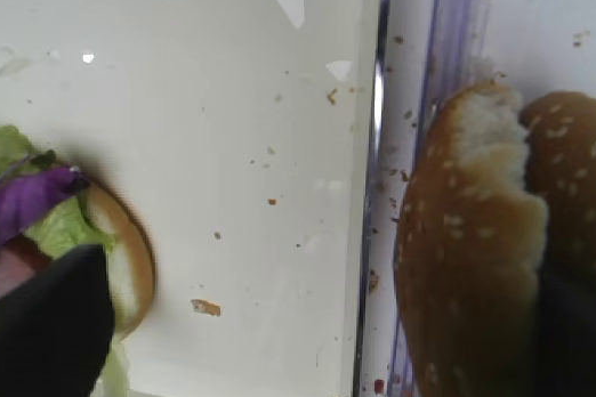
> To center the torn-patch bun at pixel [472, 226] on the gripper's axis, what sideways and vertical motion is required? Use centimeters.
3.3 right, 1.8 up
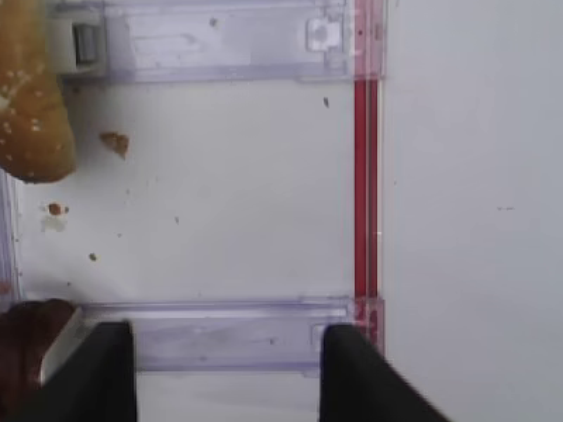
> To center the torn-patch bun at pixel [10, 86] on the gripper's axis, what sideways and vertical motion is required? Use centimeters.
6.9 left, 2.3 up
